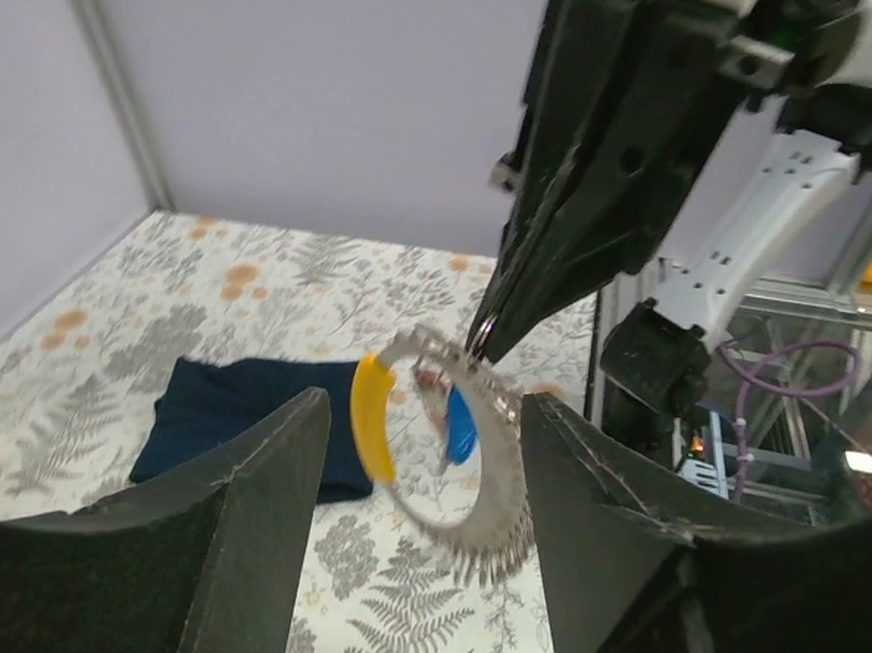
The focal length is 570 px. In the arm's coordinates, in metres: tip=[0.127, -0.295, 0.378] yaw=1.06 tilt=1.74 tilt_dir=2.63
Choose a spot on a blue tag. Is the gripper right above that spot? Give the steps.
Blue tag: pixel (462, 425)
Spot straight below the gripper: below the image
Offset right in the image ≈ 0.014 m
Offset up in the image ≈ 0.043 m
Image right, in the arm's axes = (cos(yaw), sin(yaw)) = (cos(1.06), sin(1.06)) = (0.489, 0.872)
Image up, in the arm's axes = (-sin(yaw), cos(yaw)) = (-0.872, 0.489)
Move = offset right × image right + offset up × image up = 0.014 × (0.489, 0.872) + 0.043 × (-0.872, 0.489) = (-0.031, 0.033) m
Goal = tip + move = (0.127, -0.295) + (-0.031, 0.033) = (0.096, -0.262) m
Length of the move = √((-0.031)² + 0.033²) = 0.045 m
Lined up (within 0.02 m)? 0.045 ≥ 0.02, so no
